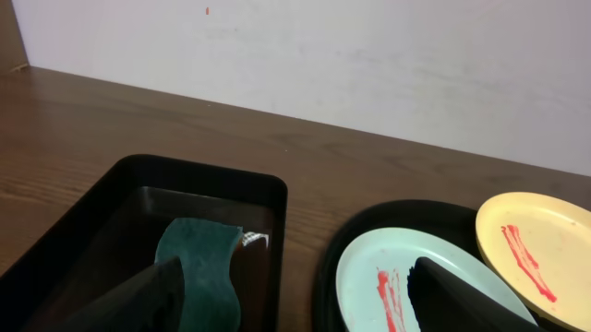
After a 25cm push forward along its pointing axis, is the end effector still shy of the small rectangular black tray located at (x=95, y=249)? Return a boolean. False
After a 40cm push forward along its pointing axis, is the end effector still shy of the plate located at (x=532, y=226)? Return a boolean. False
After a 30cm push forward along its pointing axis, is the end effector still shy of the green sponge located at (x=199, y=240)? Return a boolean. False
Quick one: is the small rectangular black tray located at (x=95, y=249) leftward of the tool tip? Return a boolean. True
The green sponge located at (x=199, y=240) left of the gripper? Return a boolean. True
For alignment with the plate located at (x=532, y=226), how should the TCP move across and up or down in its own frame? You'd move 30.0cm right and 16.3cm down.
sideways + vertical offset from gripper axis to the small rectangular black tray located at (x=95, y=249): You'd move 18.6cm left and 11.7cm down.
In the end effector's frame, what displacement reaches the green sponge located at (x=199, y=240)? It's 8.6cm left, 10.3cm down and 13.8cm forward.
